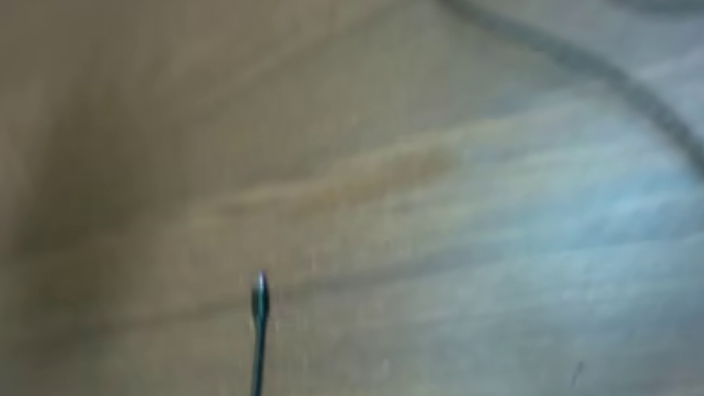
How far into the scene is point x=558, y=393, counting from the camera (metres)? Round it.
Roughly 0.32 m from the viewpoint.
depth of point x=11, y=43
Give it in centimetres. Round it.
Roughly 53 cm from the viewpoint.
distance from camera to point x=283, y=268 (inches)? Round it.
Its depth is about 15 in.
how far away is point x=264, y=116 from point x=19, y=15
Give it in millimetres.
My estimate is 295 mm.
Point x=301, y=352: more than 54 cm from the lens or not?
No.
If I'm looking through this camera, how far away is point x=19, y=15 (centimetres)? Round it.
Around 53 cm.
